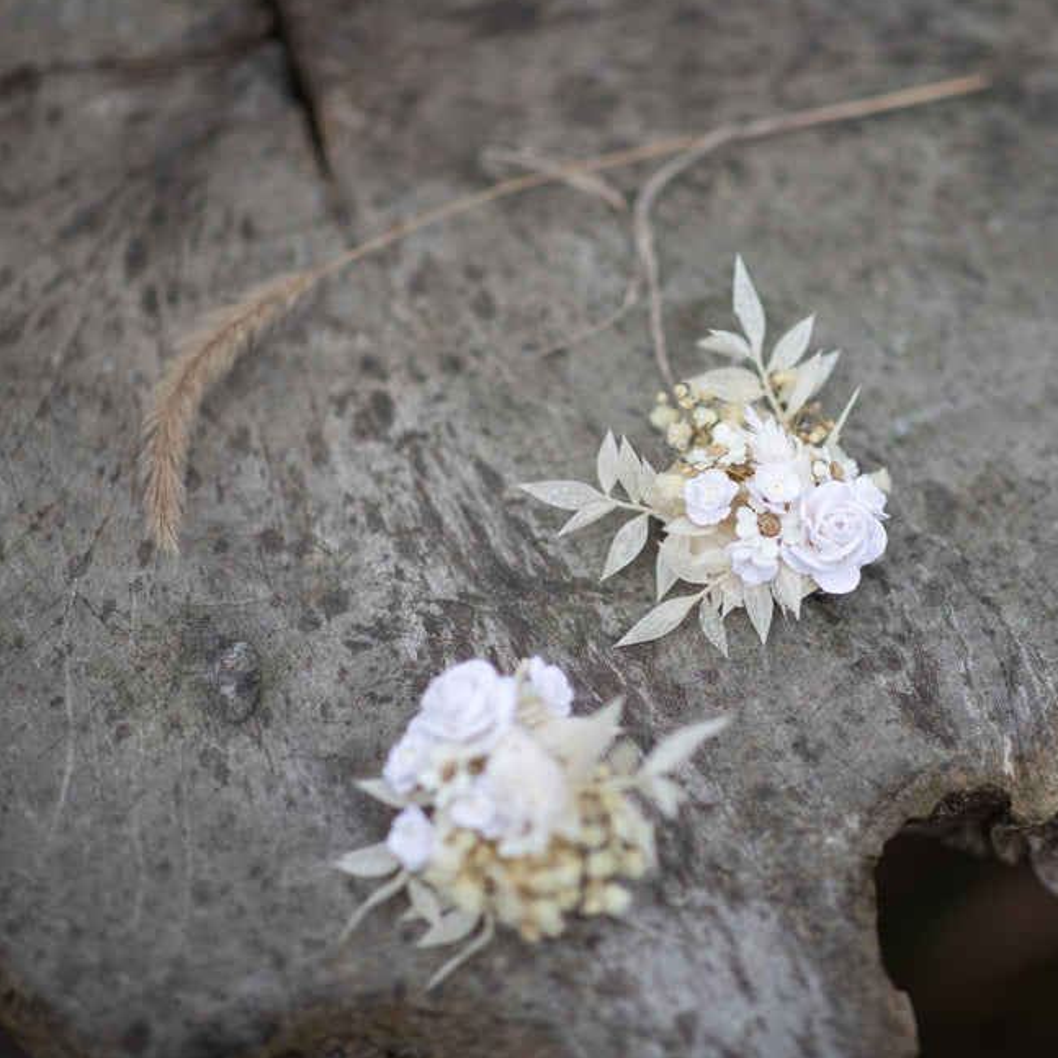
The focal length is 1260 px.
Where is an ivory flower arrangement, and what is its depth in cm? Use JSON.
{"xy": [514, 808], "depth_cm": 27.1}
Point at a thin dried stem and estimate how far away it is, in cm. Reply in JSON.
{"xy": [285, 295], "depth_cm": 36.3}
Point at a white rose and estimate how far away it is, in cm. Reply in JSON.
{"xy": [525, 793], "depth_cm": 27.2}
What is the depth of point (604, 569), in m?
0.328
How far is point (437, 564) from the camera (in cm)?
32.3
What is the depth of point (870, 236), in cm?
39.0
